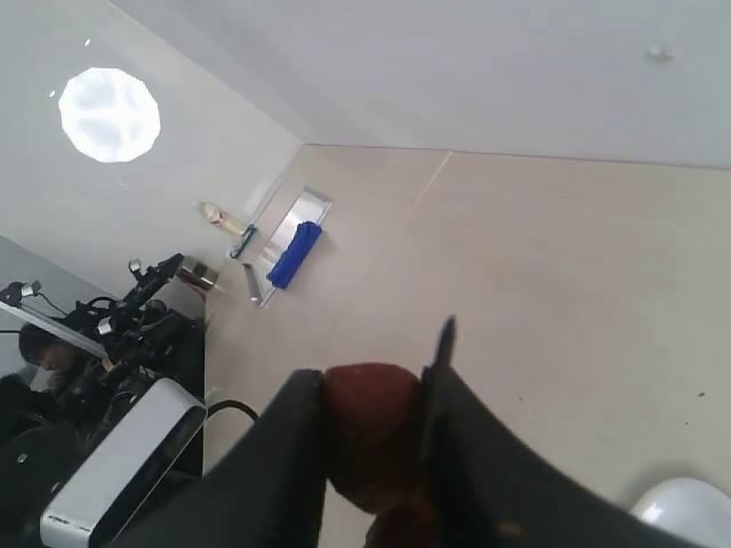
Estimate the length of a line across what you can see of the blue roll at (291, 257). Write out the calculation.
Physical size: about 16.3 cm
Edges: (274, 286), (313, 223)
Size in pixels = sqrt((313 - 274)^2 + (286 - 223)^2) = 74 px
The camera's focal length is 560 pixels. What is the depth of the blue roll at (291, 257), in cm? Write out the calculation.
Depth = focal length * physical size / size in pixels = 560 * 16.3 / 74 = 123.4 cm
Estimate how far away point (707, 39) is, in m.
0.314
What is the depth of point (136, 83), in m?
1.824
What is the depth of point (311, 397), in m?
0.101
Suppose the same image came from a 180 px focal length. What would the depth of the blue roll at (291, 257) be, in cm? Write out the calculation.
Depth = focal length * physical size / size in pixels = 180 * 16.3 / 74 = 39.6 cm
